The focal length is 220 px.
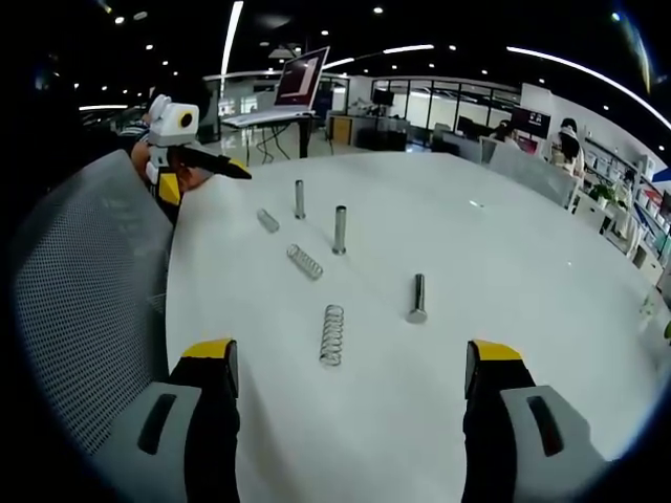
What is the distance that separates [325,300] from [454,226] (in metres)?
0.26

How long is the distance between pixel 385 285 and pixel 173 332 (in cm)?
21.9

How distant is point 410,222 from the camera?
13.45 inches

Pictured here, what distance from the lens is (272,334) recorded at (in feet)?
0.55

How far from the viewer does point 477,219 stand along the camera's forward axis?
0.38 m

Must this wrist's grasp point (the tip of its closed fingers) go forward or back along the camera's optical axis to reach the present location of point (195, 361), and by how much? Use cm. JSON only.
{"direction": "back", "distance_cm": 5.1}

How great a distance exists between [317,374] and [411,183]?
1.602ft

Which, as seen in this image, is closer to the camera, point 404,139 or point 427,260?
point 427,260

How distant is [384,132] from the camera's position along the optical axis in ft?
14.01

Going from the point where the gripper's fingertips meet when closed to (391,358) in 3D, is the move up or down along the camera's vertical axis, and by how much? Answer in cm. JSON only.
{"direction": "down", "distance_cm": 2.5}

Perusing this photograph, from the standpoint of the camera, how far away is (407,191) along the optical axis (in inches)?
18.44

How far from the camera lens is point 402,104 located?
15.389 feet

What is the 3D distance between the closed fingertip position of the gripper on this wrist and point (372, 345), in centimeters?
4.7

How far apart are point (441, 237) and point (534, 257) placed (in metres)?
0.19

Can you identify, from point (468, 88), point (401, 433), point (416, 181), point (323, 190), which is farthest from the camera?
point (468, 88)

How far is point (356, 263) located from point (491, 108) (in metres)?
5.30

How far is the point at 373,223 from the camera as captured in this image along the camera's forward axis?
1.084ft

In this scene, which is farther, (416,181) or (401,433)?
(416,181)

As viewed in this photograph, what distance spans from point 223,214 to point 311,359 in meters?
0.30

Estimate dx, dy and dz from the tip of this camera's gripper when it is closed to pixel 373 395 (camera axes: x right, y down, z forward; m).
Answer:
(0.017, 0.041, 0.004)

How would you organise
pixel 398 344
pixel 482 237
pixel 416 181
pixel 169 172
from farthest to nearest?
pixel 416 181 → pixel 482 237 → pixel 169 172 → pixel 398 344

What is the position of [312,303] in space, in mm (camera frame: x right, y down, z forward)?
(-29, 51, 200)

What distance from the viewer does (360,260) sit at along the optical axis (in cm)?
25.6

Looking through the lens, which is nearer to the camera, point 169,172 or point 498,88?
point 169,172

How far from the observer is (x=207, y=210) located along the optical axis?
1.162 feet

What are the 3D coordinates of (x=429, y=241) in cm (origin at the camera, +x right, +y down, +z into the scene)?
(12.1, -0.9, 29.9)

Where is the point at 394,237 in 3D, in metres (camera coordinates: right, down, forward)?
(0.070, -0.015, 0.302)
